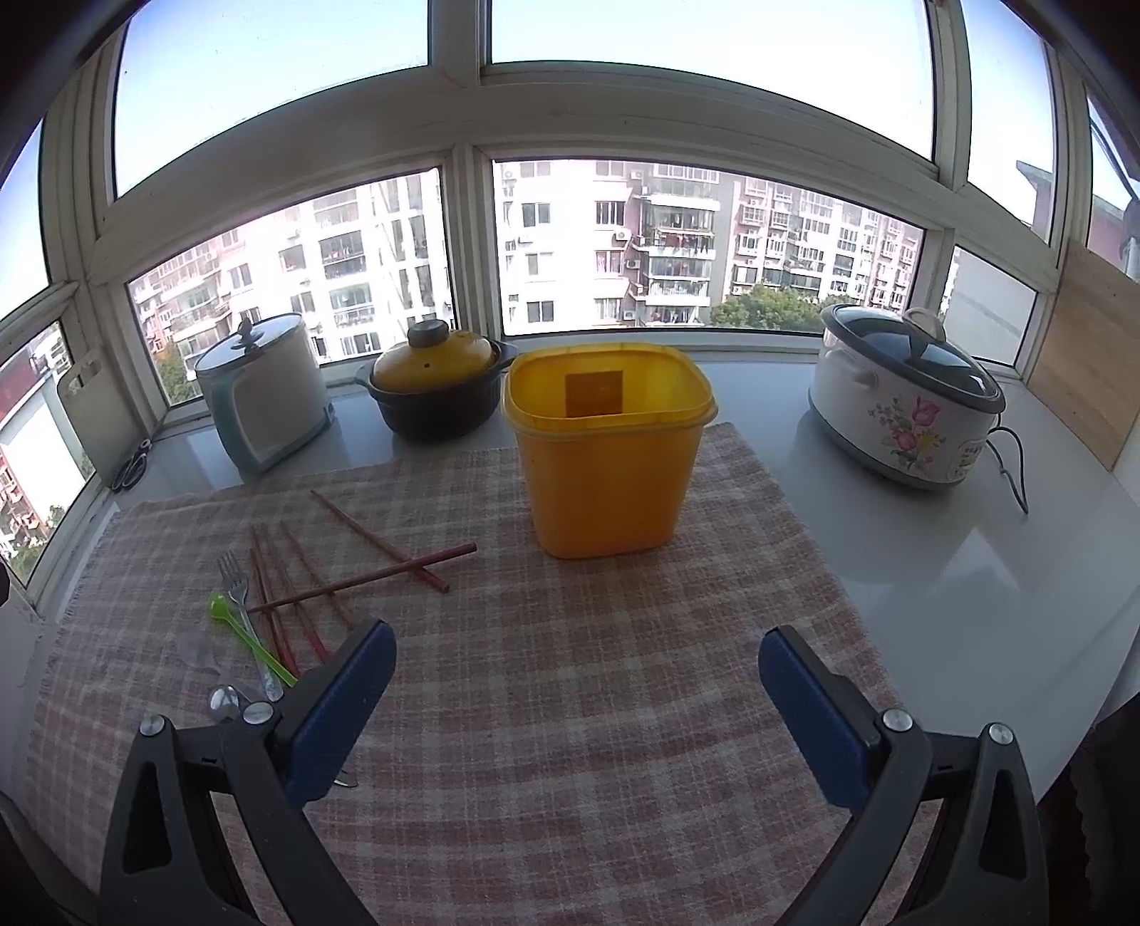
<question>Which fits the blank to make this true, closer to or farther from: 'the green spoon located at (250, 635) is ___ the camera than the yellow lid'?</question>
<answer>closer to</answer>
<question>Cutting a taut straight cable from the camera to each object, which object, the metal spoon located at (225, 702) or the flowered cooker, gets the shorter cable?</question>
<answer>the metal spoon</answer>
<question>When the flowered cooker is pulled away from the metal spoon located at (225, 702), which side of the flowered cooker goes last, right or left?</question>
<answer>left</answer>
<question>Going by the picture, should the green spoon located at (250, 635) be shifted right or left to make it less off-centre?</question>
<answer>right</answer>
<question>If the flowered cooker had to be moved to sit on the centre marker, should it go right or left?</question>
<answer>left</answer>
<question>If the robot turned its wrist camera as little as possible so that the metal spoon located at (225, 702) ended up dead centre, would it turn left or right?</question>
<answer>left</answer>
